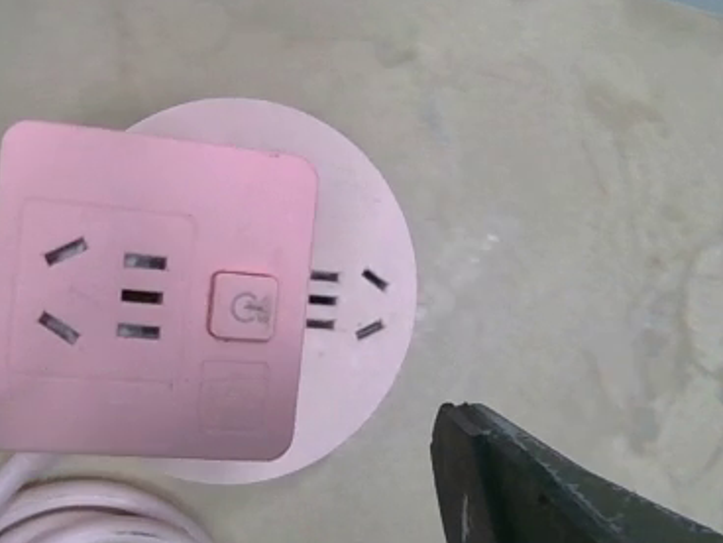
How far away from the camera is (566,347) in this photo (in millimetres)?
287

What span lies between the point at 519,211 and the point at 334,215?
0.077 meters

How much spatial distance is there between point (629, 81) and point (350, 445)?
0.152 metres

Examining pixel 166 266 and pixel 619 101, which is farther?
pixel 619 101

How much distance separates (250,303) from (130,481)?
10.6cm

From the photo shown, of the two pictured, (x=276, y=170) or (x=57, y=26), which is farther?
(x=57, y=26)

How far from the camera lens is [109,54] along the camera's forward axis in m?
0.229

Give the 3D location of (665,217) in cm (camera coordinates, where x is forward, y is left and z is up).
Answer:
(30.0, -10.2, 1.8)

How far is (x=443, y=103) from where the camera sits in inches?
10.54

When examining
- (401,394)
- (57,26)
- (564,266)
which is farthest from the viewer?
(564,266)

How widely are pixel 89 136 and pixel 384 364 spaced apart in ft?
0.376

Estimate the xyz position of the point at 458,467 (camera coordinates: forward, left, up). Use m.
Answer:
(0.136, -0.015, -0.031)

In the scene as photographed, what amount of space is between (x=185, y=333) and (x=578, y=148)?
0.176m

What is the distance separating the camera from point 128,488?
234 millimetres

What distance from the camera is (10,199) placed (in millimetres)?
143

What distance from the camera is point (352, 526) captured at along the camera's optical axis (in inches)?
10.27

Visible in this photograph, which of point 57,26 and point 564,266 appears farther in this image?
point 564,266

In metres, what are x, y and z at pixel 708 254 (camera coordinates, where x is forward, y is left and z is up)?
(0.307, -0.119, 0.006)

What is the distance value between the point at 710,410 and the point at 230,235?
21.8cm

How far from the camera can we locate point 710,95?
0.305m

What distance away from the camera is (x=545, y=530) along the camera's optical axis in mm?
99

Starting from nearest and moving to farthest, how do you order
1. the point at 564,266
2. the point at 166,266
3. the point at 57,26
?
the point at 166,266 < the point at 57,26 < the point at 564,266

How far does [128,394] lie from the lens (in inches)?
5.90
